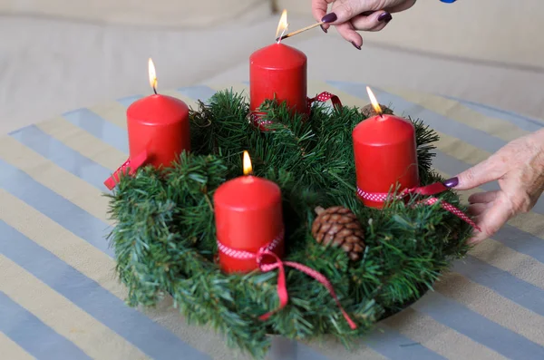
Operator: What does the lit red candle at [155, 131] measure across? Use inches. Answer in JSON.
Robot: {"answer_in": 2.5}
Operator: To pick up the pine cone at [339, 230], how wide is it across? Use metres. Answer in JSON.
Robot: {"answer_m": 0.036}
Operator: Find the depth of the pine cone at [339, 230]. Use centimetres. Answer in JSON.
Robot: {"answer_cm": 95.9}
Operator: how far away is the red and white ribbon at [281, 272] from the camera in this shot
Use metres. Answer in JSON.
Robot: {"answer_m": 0.930}
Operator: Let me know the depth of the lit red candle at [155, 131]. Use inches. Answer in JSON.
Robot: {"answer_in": 40.9}
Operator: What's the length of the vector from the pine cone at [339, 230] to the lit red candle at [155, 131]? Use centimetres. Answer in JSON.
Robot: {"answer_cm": 20.9}
